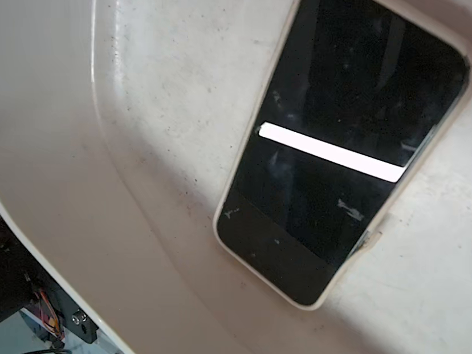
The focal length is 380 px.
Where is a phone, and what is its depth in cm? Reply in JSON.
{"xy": [370, 76], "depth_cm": 15.8}
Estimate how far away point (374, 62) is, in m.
0.156
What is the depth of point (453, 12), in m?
0.143
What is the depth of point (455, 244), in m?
0.172
